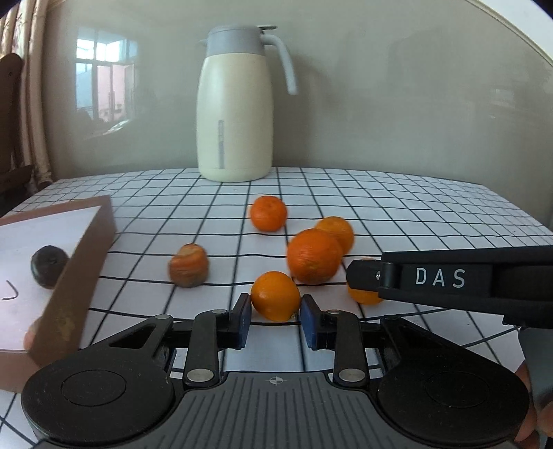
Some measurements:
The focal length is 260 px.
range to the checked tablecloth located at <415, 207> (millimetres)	351
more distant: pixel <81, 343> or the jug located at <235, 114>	jug located at <235, 114>
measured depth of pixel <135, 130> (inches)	18.9
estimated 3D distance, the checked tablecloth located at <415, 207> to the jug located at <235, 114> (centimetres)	30.9
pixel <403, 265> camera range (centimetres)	9.0
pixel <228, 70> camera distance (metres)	0.329
